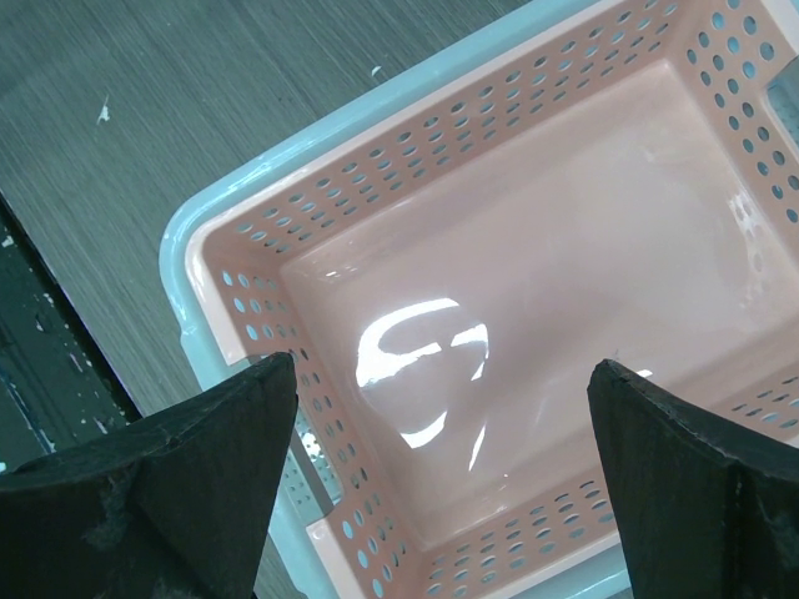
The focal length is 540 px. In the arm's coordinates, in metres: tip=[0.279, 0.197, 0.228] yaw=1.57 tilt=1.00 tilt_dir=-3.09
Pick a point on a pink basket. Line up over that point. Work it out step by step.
Pink basket: pixel (577, 215)
Spot straight below the gripper: (466, 372)
Gap right in the image ~ 0.068 m
Gap up in the image ~ 0.094 m
Image right, in the arm's axes = (cos(yaw), sin(yaw)) = (cos(1.57), sin(1.57)) = (0.001, 1.000)
Image up, in the arm's axes = (-sin(yaw), cos(yaw)) = (-1.000, 0.001)
Move = gap right * image right + gap up * image up = 0.068 * (0.001, 1.000) + 0.094 * (-1.000, 0.001) = (-0.094, 0.068) m
Target = tip + move = (0.279, 0.197) + (-0.094, 0.068) = (0.185, 0.265) m
Length of the move = sqrt((-0.094)**2 + 0.068**2) = 0.116 m
Lined up before moving (within 0.02 m)? 0.116 >= 0.02, so no
